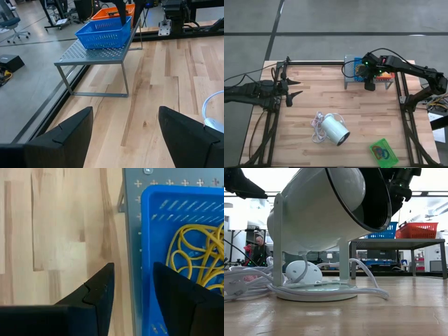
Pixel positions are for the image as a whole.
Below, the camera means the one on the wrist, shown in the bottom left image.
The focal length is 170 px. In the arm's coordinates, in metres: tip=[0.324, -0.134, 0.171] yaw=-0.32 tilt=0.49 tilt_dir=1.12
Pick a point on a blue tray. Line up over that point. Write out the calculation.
Blue tray: pixel (194, 254)
Where the gripper would land: (138, 272)
Gap right in the picture ≈ 0.058 m
Gap up in the picture ≈ 0.015 m
Picture right, in the arm's axes = (cos(yaw), sin(yaw)) = (cos(-0.32), sin(-0.32)) = (0.949, -0.315)
Picture up, in the arm's axes = (-sin(yaw), cos(yaw)) = (0.315, 0.949)
Move = gap right * picture right + gap up * picture up = 0.058 * (0.949, -0.315) + 0.015 * (0.315, 0.949) = (0.060, -0.004) m
Target = tip + move = (0.324, -0.134) + (0.060, -0.004) = (0.384, -0.138) m
Distance to move = sqrt(0.060^2 + (-0.004)^2) = 0.060 m
Lined up already (within 0.02 m)? 0.060 >= 0.02, so no
